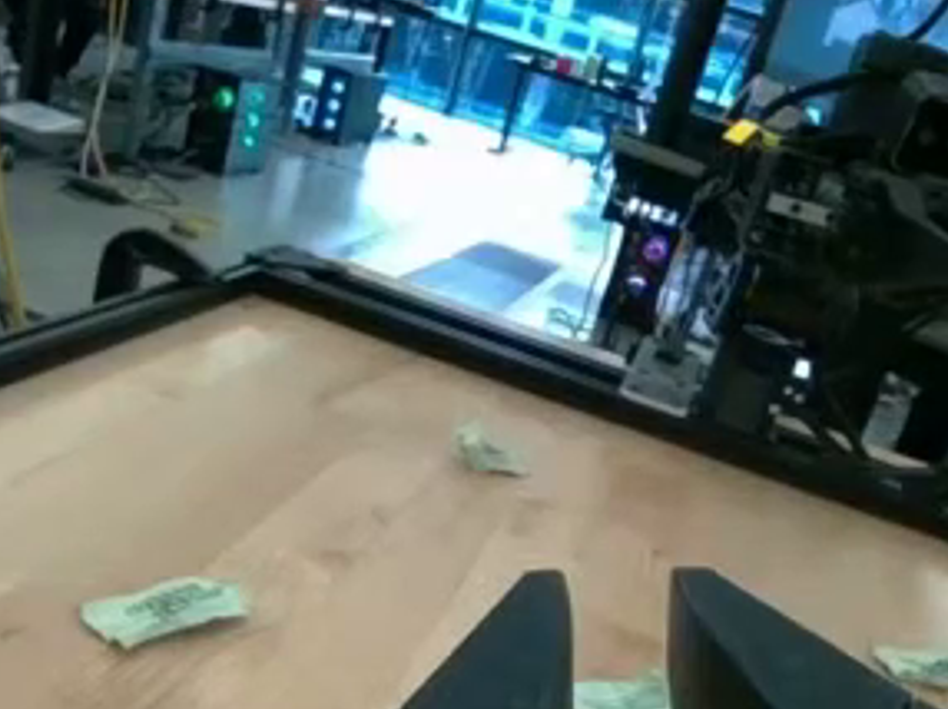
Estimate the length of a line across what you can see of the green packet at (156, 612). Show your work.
Physical size ≈ 5.9 cm
Opposite edges: (95, 629), (242, 590)
Apparent size = √((242 - 95)² + (629 - 590)²) = 152 px
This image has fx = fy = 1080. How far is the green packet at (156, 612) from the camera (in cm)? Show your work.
Depth = focal length × physical size / apparent size = 1080 × 5.9 / 152 = 41.9 cm
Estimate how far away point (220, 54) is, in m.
4.46
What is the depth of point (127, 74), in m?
4.33
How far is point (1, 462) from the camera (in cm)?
47.0
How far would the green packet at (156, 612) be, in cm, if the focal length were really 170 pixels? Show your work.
Depth = focal length × physical size / apparent size = 170 × 5.9 / 152 = 6.6 cm
